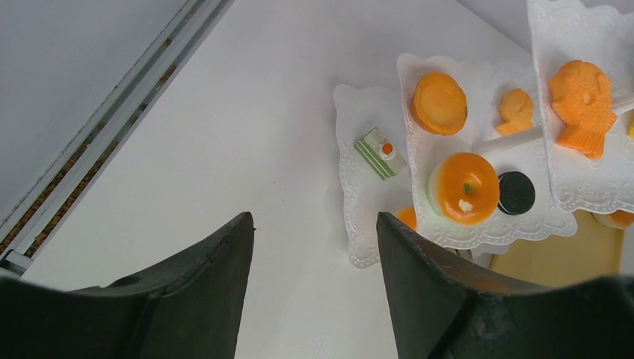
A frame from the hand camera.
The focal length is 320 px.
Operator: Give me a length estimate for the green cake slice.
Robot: Maybe 65 mm.
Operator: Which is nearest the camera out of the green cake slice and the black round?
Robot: The black round.
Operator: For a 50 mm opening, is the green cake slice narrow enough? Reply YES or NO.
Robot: YES
